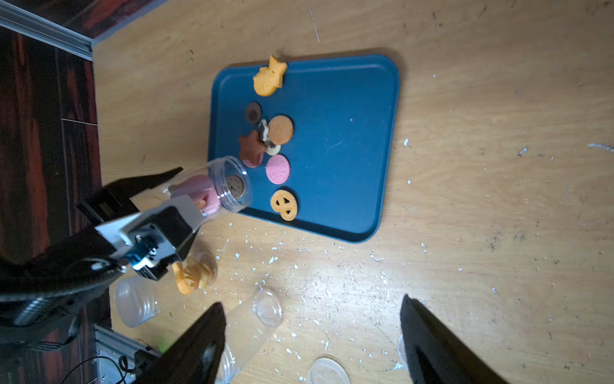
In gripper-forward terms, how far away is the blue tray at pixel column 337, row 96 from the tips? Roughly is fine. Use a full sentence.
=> The axial distance from the jaws to the blue tray at pixel column 337, row 96 is 10 in.
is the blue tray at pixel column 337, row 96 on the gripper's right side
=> yes
